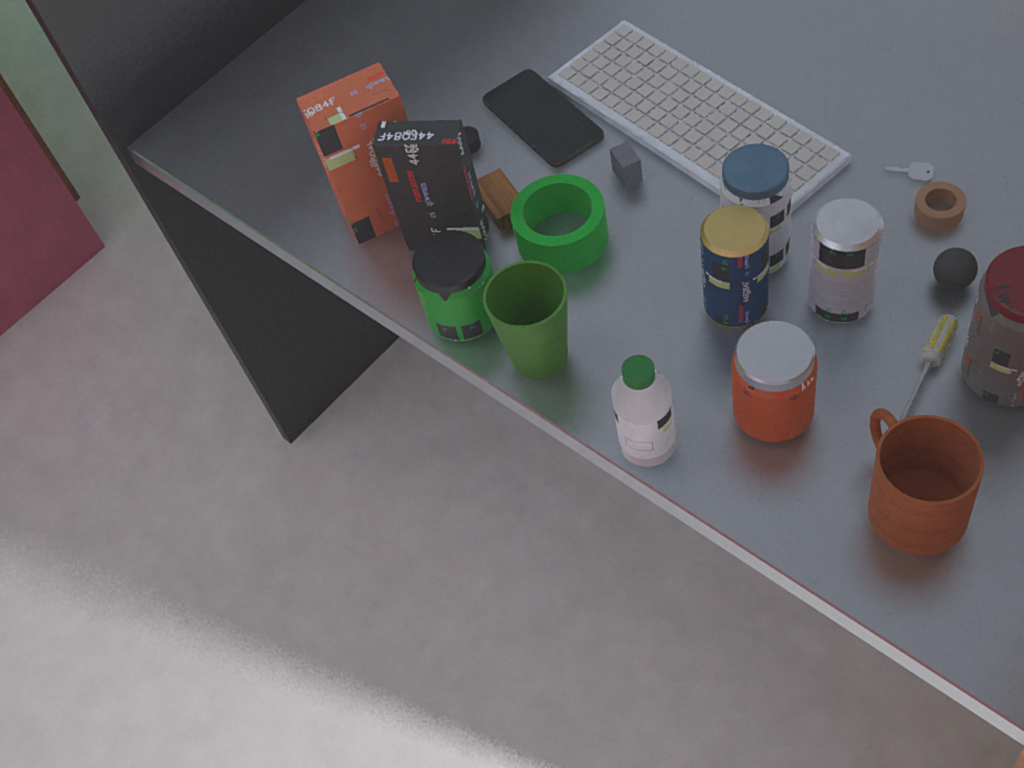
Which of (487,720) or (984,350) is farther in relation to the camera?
(487,720)

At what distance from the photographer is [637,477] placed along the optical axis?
122.2 cm

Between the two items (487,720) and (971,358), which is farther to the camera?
(487,720)

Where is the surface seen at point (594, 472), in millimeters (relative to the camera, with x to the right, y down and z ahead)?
(134, 144, 2060)

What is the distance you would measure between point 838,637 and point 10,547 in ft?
4.51

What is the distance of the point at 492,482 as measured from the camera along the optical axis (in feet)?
6.82

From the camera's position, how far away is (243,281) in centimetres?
189.2

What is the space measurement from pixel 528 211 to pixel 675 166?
181 millimetres

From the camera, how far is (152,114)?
160.9 centimetres

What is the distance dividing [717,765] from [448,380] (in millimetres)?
803

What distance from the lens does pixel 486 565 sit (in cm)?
199.7

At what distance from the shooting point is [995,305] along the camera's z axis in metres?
1.10

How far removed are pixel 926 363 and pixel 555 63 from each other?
2.016 ft

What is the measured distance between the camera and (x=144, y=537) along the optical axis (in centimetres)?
212.8

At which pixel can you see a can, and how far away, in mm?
(844, 259), 1196 mm

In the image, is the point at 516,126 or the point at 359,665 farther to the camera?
the point at 359,665

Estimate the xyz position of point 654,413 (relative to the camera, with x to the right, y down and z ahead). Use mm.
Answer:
(130, 27, 1153)

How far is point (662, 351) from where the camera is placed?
4.262 feet

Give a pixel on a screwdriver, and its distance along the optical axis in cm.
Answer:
[933,354], 122.3 cm
